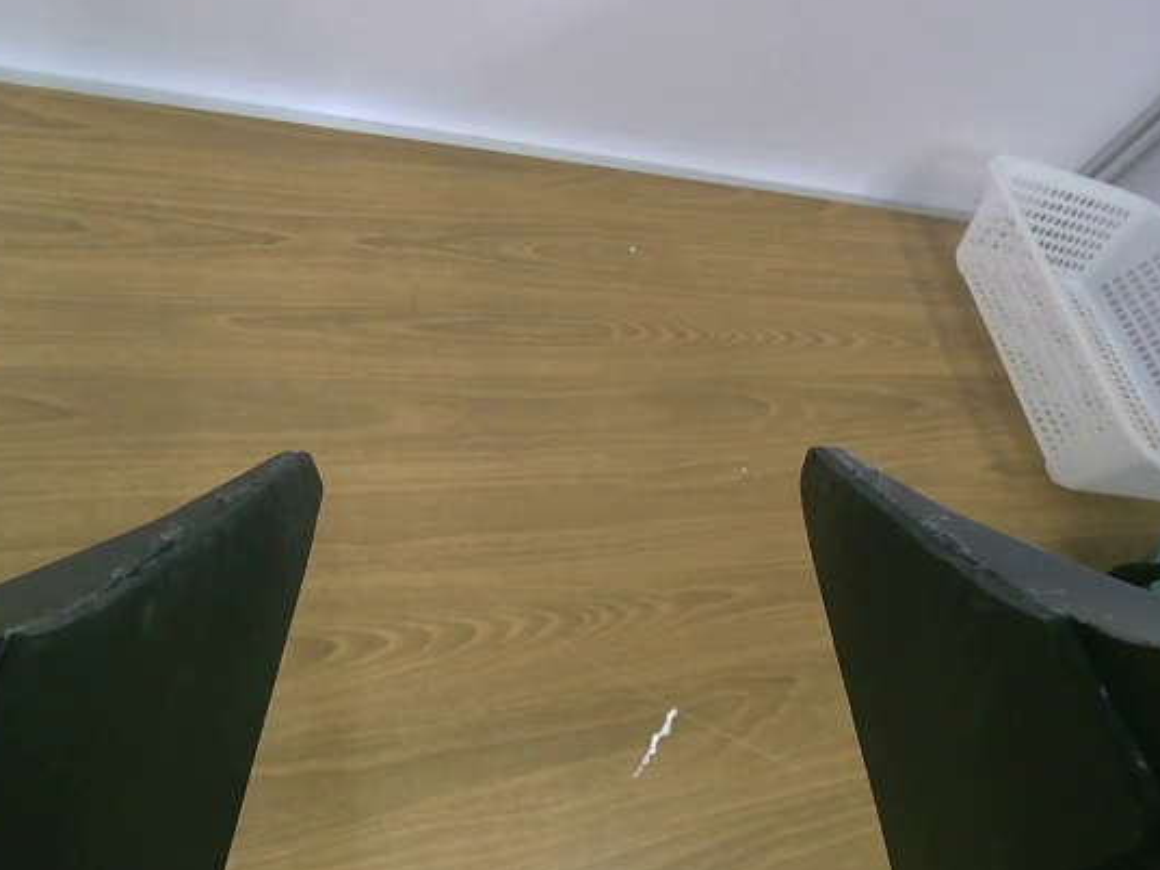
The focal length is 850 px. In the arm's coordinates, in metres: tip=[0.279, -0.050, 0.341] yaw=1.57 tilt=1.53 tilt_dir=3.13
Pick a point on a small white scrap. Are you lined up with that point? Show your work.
Small white scrap: pixel (671, 715)
Where the gripper would land if lowered vertically: (334, 791)
Offset right in the image ≈ 0.184 m
Offset up in the image ≈ 0.052 m
Image right, in the arm's axes = (cos(yaw), sin(yaw)) = (cos(1.57), sin(1.57)) = (0.001, 1.000)
Image up, in the arm's axes = (-sin(yaw), cos(yaw)) = (-1.000, 0.001)
Move = offset right * image right + offset up * image up = 0.184 * (0.001, 1.000) + 0.052 * (-1.000, 0.001) = (-0.052, 0.184) m
New position = tip + move = (0.279, -0.050) + (-0.052, 0.184) = (0.227, 0.134) m
Distance to move = sqrt((-0.052)^2 + 0.184^2) = 0.191 m
Lined up (within 0.02 m)? 0.191 >= 0.02, so no
